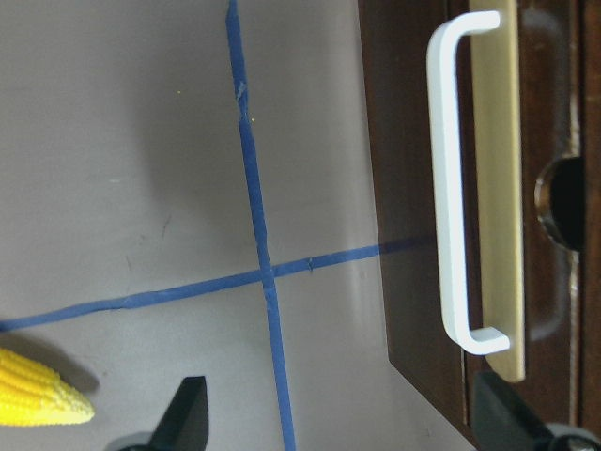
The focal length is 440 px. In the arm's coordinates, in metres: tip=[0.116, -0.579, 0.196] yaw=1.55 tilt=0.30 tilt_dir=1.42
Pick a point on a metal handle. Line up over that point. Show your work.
Metal handle: at (485, 340)
Spot straight below the gripper: (247, 264)
Gap right in the image ≈ 0.098 m
Gap up in the image ≈ -0.015 m
Image right, in the arm's axes = (cos(yaw), sin(yaw)) = (cos(1.55), sin(1.55)) = (0.021, 1.000)
Image up, in the arm's axes = (-sin(yaw), cos(yaw)) = (-1.000, 0.021)
Move = gap right × image right + gap up × image up = 0.098 × (0.021, 1.000) + (-0.015) × (-1.000, 0.021) = (0.017, 0.098) m
New position = tip + move = (0.116, -0.579) + (0.017, 0.098) = (0.133, -0.481) m
Length of the move = √(0.017² + 0.098²) = 0.099 m
Lined up before moving (within 0.02 m)? 0.099 ≥ 0.02, so no
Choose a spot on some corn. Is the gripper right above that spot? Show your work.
Corn: at (36, 398)
Spot straight below the gripper: (247, 264)
Gap right in the image ≈ -0.149 m
Gap up in the image ≈ -0.069 m
Image right, in the arm's axes = (cos(yaw), sin(yaw)) = (cos(1.55), sin(1.55)) = (0.021, 1.000)
Image up, in the arm's axes = (-sin(yaw), cos(yaw)) = (-1.000, 0.021)
Move = gap right × image right + gap up × image up = -0.149 × (0.021, 1.000) + (-0.069) × (-1.000, 0.021) = (0.066, -0.150) m
New position = tip + move = (0.116, -0.579) + (0.066, -0.150) = (0.182, -0.729) m
Length of the move = √(0.066² + (-0.150)²) = 0.164 m
Lined up (within 0.02 m)? 0.164 ≥ 0.02, so no
